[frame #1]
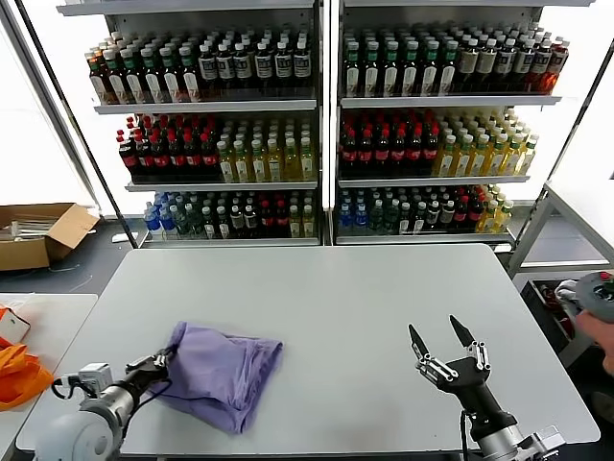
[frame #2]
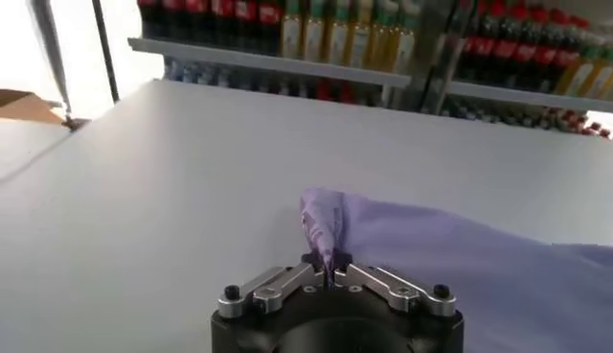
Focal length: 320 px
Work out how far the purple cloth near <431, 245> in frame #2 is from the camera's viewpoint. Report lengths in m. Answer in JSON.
{"result_m": 0.275}
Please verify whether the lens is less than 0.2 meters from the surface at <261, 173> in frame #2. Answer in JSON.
{"result": false}
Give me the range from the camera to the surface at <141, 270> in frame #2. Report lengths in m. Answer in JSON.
{"result_m": 0.227}
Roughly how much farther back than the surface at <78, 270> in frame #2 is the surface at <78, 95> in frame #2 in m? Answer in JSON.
{"result_m": 1.464}
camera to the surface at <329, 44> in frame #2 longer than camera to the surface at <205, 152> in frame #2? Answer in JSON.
{"result": true}
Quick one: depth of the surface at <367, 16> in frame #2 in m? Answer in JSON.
{"result_m": 0.947}
